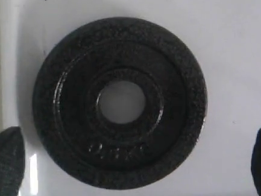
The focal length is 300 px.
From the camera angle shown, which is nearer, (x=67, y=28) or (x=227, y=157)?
(x=67, y=28)

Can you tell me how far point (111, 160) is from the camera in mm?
160

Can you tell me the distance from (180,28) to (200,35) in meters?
0.01

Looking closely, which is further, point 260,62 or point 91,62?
point 260,62

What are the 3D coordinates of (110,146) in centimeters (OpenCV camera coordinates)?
(-1.1, 2.5, 15.8)

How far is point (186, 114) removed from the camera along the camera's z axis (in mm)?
159

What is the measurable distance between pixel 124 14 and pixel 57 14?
0.117 feet

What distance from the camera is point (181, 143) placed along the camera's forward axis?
0.16 m

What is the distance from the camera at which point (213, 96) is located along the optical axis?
17.4cm

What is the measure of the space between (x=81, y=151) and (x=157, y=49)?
6.6cm

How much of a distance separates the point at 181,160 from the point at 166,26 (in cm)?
7.4

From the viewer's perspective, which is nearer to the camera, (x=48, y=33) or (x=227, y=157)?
(x=48, y=33)

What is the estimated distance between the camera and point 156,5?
161mm

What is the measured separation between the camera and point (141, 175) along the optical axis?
0.532ft

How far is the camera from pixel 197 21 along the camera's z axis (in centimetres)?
16.4

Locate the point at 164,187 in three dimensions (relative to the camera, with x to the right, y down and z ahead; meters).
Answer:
(0.020, 0.052, 0.181)

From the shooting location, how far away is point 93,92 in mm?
152

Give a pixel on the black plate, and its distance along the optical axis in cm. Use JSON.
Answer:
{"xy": [120, 103], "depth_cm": 16.5}
